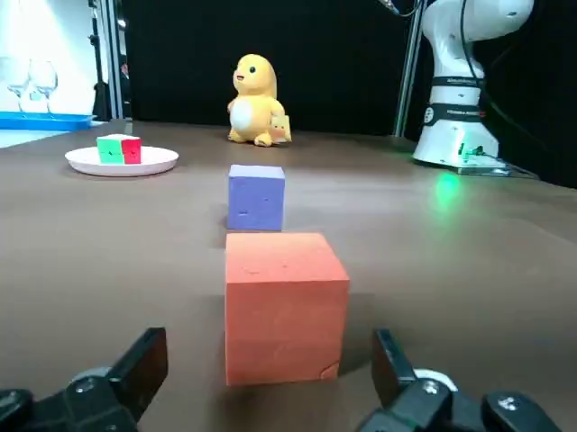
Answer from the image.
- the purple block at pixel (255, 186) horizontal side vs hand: left
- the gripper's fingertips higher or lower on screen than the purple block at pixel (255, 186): lower
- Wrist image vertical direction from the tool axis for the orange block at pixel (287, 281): up
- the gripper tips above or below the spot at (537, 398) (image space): above
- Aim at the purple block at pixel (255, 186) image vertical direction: up
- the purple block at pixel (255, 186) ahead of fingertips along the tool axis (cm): 22.5
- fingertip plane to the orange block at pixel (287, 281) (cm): 1.4
